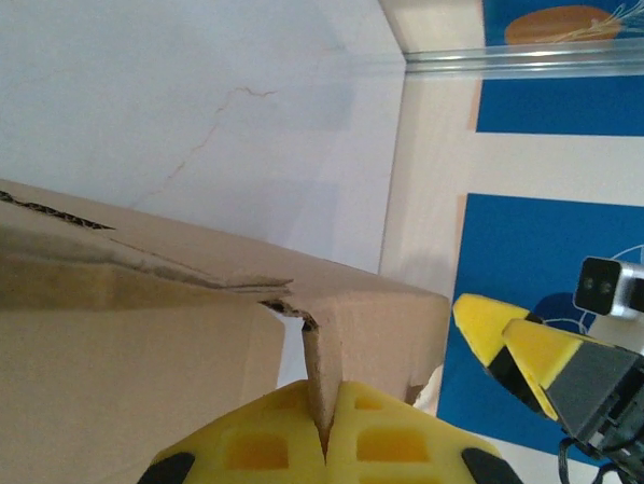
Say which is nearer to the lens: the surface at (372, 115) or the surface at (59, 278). the surface at (59, 278)
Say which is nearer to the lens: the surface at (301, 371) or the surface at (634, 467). the surface at (634, 467)
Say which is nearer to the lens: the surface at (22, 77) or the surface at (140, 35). the surface at (22, 77)
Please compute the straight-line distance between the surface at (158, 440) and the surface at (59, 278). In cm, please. ~13.8 cm
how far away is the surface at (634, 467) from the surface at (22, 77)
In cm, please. ~42.4 cm
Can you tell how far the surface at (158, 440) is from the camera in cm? ~27.8 cm
